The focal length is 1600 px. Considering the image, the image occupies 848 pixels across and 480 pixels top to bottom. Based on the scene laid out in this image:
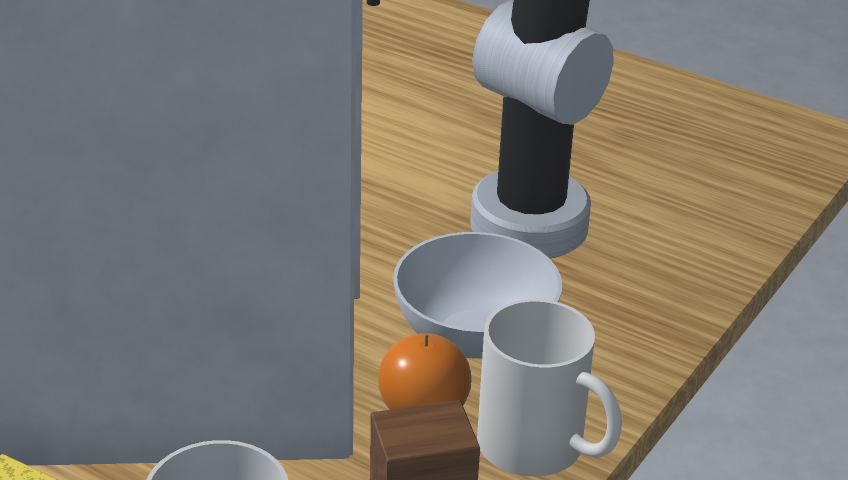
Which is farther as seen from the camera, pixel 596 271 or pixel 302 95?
pixel 596 271

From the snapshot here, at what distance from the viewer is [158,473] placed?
994 mm

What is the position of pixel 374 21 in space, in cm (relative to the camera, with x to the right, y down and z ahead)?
(-5.3, -23.4, 171.0)

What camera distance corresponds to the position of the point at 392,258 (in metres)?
1.353

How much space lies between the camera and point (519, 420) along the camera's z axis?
43.73 inches

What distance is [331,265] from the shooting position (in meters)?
1.049

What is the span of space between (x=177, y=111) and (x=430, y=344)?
0.932 ft

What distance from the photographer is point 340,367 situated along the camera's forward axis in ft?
3.606

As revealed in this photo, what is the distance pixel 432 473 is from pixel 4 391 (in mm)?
299

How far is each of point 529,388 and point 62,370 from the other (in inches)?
12.51

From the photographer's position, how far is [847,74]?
3.487 m

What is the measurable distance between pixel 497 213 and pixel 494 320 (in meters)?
0.236

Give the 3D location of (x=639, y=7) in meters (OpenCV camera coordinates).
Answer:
(0.502, -0.542, 3.725)

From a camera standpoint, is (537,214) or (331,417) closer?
(331,417)

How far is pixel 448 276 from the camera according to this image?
129.8 cm

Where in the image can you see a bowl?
(469, 283)

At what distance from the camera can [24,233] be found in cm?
101.9

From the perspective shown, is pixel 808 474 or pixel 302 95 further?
pixel 808 474
